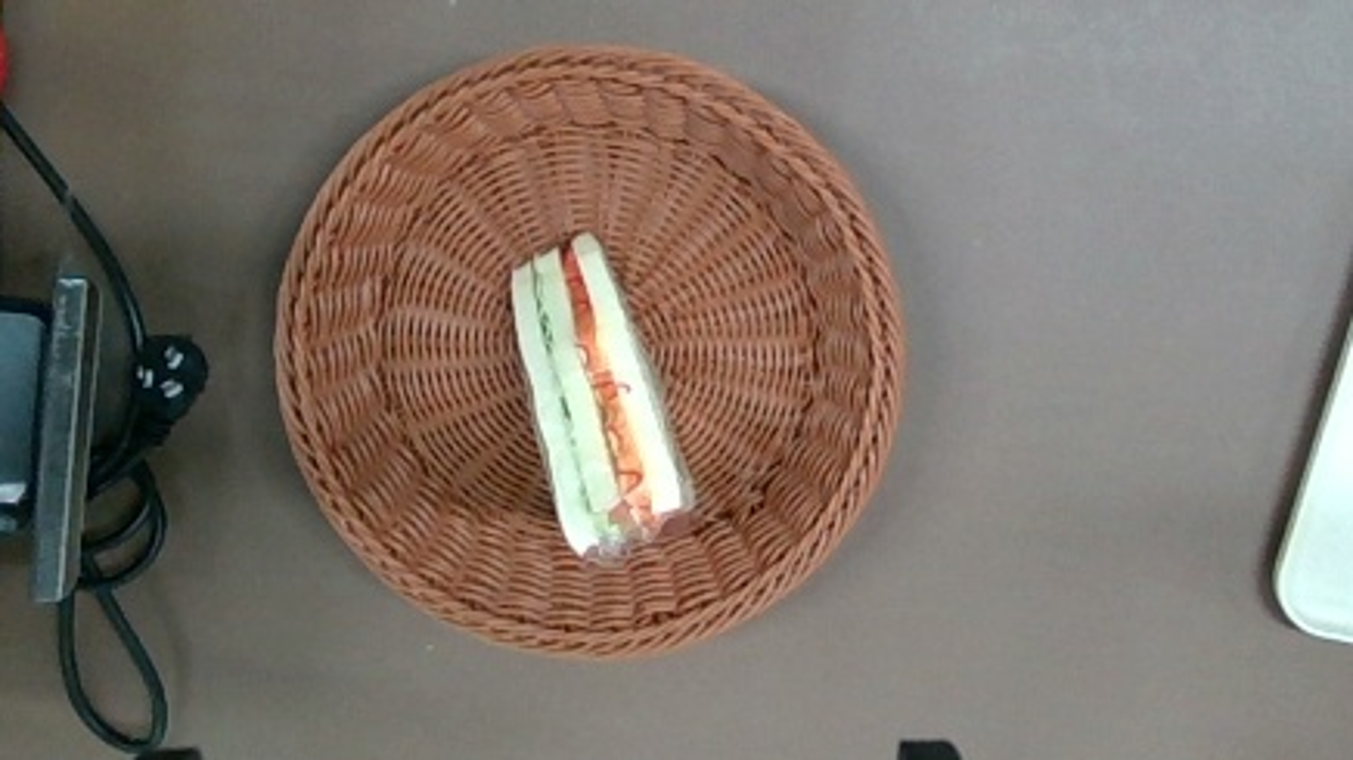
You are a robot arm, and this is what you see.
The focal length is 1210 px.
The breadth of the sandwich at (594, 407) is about two inches.
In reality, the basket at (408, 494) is eleven inches wide.
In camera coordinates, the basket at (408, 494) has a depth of twenty-three inches.
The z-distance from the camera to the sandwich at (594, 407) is twenty inches.
